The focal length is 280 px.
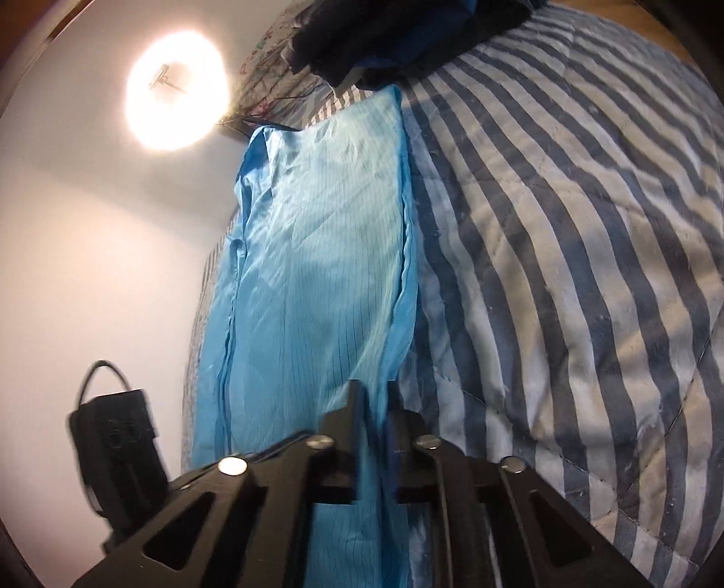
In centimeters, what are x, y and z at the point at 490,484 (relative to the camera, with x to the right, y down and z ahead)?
(3.8, 5.3, 6.7)

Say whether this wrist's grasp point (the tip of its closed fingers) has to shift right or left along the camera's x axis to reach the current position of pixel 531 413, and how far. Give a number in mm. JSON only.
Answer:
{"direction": "right", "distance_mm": 66}

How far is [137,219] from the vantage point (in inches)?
24.48

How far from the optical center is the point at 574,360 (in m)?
0.08

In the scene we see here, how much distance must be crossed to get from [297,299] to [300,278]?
20 mm

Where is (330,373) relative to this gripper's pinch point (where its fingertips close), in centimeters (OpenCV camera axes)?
(-2.5, 0.5, 5.6)

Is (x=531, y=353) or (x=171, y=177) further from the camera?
(x=171, y=177)

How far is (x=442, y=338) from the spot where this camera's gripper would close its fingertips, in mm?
45

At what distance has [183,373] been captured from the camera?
0.64 m

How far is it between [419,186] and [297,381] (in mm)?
177

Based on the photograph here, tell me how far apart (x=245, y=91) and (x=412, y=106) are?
1.26 metres

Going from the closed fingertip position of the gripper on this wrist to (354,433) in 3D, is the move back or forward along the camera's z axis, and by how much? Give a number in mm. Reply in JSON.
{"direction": "back", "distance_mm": 35}

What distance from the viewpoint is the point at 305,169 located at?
13.61 inches

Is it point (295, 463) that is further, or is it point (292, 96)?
point (292, 96)

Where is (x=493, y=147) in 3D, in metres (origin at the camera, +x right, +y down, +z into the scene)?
(0.083, -0.108, 0.142)

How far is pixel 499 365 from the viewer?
0.356 ft

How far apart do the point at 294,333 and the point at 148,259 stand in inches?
29.14

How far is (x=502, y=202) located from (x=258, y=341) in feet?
0.88

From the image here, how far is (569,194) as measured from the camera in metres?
0.10

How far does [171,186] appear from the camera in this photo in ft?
2.40

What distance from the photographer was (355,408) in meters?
0.11

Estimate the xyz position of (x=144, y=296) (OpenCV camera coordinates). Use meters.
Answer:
(-0.634, -0.051, 0.605)

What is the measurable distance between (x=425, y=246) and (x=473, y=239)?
34 millimetres

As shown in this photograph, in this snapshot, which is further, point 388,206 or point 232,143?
point 232,143

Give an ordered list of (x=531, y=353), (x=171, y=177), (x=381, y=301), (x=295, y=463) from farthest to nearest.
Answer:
(x=171, y=177) → (x=381, y=301) → (x=531, y=353) → (x=295, y=463)

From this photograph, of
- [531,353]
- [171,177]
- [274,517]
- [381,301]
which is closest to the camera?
[274,517]

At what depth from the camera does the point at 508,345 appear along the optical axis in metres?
0.11
